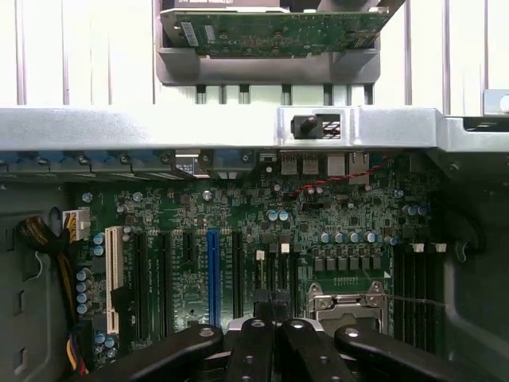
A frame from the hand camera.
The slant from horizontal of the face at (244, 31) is 89 degrees.
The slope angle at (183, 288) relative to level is 1 degree.
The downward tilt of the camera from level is 85 degrees.
